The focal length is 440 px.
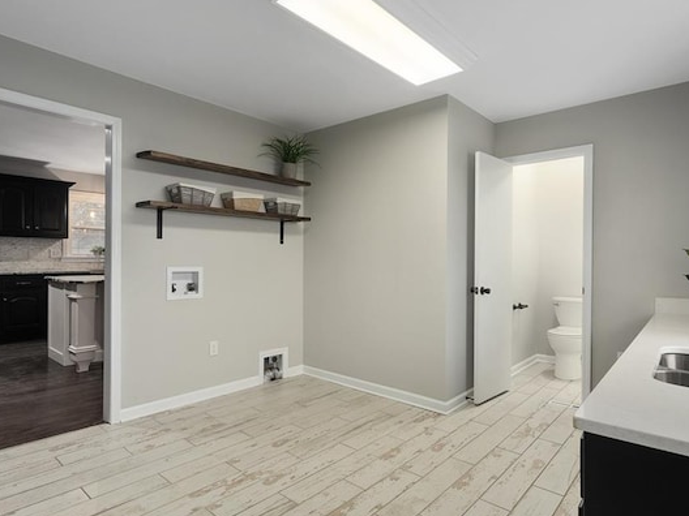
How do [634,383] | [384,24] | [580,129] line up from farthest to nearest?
[580,129] > [384,24] > [634,383]

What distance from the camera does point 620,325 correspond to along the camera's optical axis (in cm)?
316

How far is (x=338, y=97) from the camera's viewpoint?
3.37 meters

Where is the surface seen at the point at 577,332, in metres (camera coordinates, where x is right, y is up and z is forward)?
(2.24, -0.72, 4.14)

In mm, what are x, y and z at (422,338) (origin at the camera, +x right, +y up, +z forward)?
(614, -630, 3434)

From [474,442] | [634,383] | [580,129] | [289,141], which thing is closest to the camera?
[634,383]

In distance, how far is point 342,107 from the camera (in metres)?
3.60

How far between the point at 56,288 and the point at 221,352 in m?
2.45

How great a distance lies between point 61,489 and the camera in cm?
224

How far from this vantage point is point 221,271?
3.69 m

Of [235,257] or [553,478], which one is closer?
[553,478]

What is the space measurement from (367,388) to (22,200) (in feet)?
18.0

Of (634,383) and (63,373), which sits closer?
(634,383)

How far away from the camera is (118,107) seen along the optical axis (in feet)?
10.1

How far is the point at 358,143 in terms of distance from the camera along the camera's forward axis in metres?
3.88

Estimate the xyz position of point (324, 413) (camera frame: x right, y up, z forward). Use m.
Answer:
(-0.15, -1.15, 3.25)

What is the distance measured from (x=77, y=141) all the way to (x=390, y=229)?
3.94 meters

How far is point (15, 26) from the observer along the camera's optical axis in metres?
2.48

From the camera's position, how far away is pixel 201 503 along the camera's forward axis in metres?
2.09

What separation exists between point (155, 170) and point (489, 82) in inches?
97.9

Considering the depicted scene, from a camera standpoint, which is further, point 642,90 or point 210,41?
point 642,90

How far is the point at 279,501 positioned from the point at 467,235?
239 centimetres

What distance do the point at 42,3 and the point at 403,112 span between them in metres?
2.37
